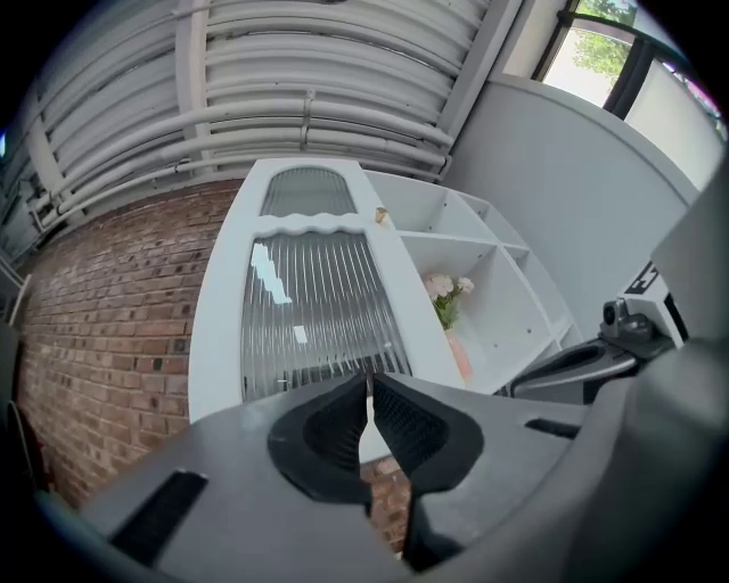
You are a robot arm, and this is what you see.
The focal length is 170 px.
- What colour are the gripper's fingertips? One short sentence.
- The gripper's fingertips are black.
- Less than 0.083 m between the lens and the door at (313, 306)? Answer yes or no.
- No
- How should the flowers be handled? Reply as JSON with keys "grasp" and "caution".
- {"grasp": "hold the vase gently around its body", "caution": "avoid squeezing the petals and keep it upright"}
- Given the point at (388, 162) and the point at (467, 285), return the one farther from the camera.
- The point at (388, 162)
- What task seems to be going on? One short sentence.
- A robot gripper seems to be opening or closing a cabinet.
